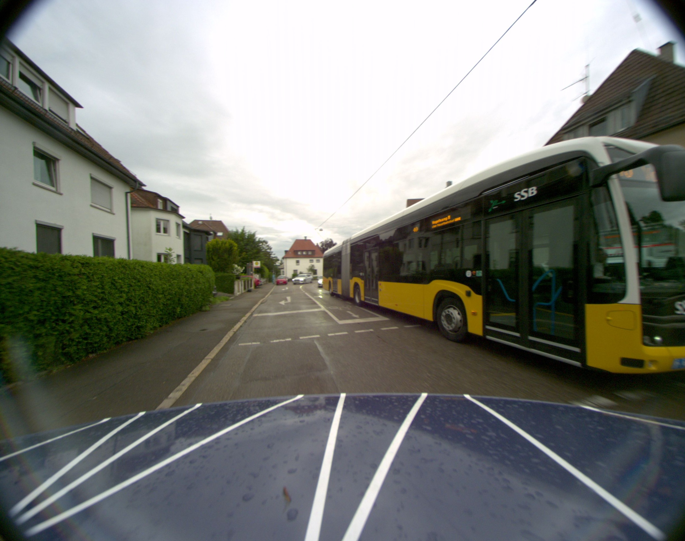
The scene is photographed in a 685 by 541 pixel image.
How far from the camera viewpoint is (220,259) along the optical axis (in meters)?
19.3

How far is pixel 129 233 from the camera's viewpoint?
47.8 ft

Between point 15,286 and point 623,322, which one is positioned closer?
point 623,322

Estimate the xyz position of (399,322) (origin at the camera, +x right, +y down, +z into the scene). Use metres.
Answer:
(1.84, 1.61, 7.90)

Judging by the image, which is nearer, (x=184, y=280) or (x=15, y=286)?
(x=15, y=286)

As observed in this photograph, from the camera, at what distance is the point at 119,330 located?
5.28 metres

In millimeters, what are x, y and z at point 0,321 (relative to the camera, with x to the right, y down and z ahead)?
(-4498, 626, 3149)

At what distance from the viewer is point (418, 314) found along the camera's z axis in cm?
592

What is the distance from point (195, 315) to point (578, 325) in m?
11.9

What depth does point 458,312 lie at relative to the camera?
15.0 feet

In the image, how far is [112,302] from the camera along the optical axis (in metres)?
4.97

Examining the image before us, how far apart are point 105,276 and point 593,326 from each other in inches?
316

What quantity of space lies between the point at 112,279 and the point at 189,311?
4464 millimetres

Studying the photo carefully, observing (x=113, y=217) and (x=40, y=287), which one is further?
(x=113, y=217)

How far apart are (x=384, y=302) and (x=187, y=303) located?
7.01m

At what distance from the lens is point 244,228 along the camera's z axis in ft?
136

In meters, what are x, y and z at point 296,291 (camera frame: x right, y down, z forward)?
(-4.70, 1.79, 23.91)

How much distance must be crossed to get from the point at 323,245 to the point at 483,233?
73.4 m

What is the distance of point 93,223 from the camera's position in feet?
38.3

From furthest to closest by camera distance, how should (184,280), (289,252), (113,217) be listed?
(289,252)
(113,217)
(184,280)

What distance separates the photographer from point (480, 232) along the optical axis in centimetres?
420

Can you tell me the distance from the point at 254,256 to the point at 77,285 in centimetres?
3661

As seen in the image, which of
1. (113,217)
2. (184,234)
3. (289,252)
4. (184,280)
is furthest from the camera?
(289,252)
